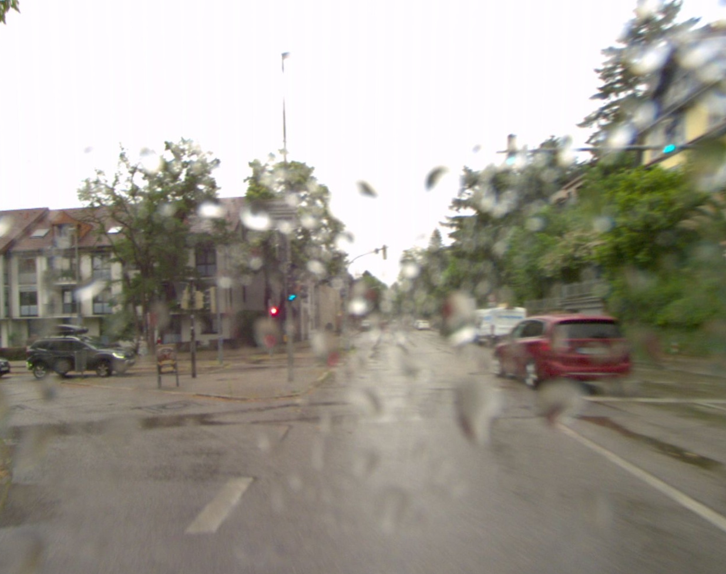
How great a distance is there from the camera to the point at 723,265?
23.5m

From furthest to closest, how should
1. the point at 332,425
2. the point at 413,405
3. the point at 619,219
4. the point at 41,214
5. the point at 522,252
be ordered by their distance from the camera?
the point at 41,214, the point at 522,252, the point at 619,219, the point at 413,405, the point at 332,425

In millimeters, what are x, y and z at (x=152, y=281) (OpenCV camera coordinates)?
(-13934, -416, 33316)

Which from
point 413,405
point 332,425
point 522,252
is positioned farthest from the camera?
point 522,252

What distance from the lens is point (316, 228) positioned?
40279mm

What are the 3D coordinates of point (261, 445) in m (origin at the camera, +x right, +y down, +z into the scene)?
(-1.54, 2.32, 7.55)

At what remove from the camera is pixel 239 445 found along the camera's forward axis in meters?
7.53

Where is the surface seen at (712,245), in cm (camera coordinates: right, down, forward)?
(1388, -153, 2479)

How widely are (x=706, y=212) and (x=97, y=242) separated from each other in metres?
39.2

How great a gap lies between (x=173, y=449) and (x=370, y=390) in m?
6.62

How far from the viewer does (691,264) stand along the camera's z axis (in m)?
24.6

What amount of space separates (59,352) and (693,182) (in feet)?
89.2

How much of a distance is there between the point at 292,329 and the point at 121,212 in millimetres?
21362

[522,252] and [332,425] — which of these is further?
[522,252]

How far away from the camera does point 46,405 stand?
41.9 feet

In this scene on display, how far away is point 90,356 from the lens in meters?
19.5

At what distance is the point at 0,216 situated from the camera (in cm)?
4529

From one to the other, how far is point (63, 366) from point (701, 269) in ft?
85.5

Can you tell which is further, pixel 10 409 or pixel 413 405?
pixel 10 409

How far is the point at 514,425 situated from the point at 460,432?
3.23 ft

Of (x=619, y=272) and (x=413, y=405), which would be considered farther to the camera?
(x=619, y=272)

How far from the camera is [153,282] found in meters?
33.3

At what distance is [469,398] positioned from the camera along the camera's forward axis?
38.9ft
